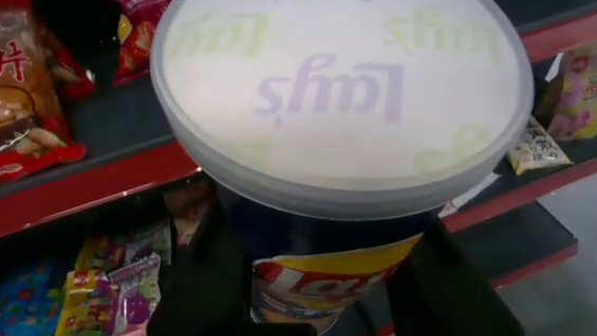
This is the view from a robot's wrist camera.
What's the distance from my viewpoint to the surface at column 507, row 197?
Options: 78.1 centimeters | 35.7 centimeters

78.1 centimeters

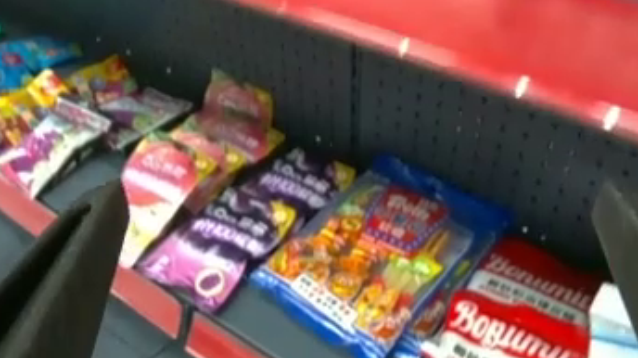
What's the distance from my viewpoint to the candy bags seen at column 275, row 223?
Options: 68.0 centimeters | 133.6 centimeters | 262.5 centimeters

68.0 centimeters

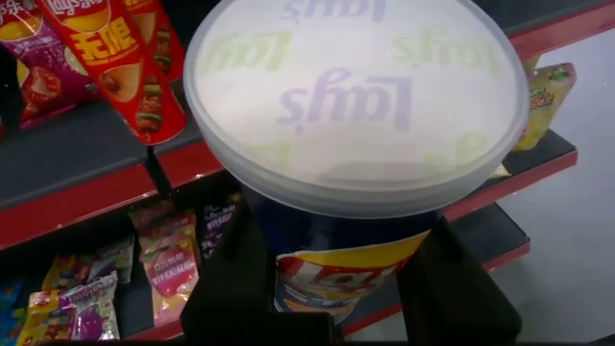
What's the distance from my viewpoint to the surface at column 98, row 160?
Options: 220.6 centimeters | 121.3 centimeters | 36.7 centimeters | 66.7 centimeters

36.7 centimeters

